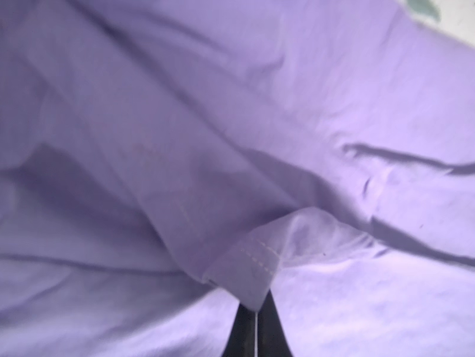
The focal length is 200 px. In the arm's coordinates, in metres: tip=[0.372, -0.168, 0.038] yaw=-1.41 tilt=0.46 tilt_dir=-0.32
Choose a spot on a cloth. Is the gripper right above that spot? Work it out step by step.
Cloth: pixel (220, 146)
Going straight down, the gripper lands at: (245, 272)
Offset right in the picture ≈ -0.013 m
Offset up in the picture ≈ 0.065 m
Picture right, in the arm's axes = (cos(yaw), sin(yaw)) = (cos(-1.41), sin(-1.41)) = (0.160, -0.987)
Picture up, in the arm's axes = (-sin(yaw), cos(yaw)) = (0.987, 0.160)
Move = offset right · picture right + offset up · picture up = -0.013 · (0.160, -0.987) + 0.065 · (0.987, 0.160) = (0.062, 0.023) m
New position = tip + move = (0.372, -0.168) + (0.062, 0.023) = (0.434, -0.145) m
Length of the move = √(0.062² + 0.023²) = 0.066 m
Lined up (within 0.02 m)? 0.066 ≥ 0.02, so no
